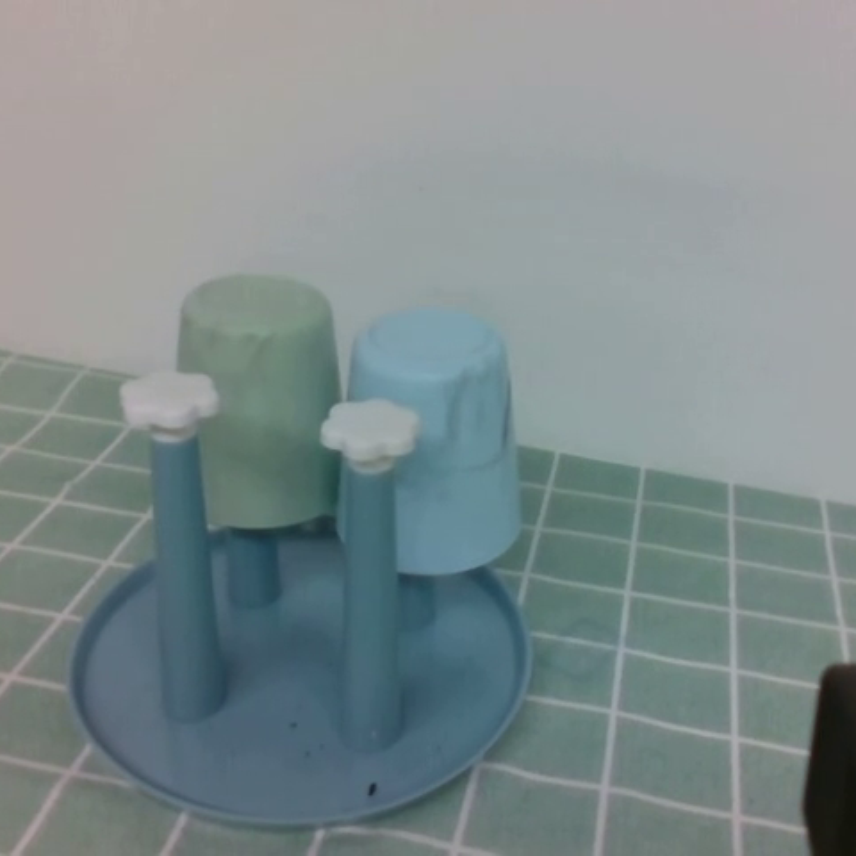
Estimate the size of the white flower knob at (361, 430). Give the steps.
Physical size ≈ 2.5 cm
Edge pixels: (329, 418), (410, 450)
Size in pixels = √((410 - 329)² + (450 - 418)²) = 87 px
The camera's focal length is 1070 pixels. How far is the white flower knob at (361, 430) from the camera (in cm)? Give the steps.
Distance = focal length × physical size / size in pixels = 1070 × 2.5 / 87 = 30.7 cm
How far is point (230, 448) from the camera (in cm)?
34.5
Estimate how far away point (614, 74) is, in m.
0.416
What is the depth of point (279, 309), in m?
0.341
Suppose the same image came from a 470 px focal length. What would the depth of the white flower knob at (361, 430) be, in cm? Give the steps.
Distance = focal length × physical size / size in pixels = 470 × 2.5 / 87 = 13.5 cm
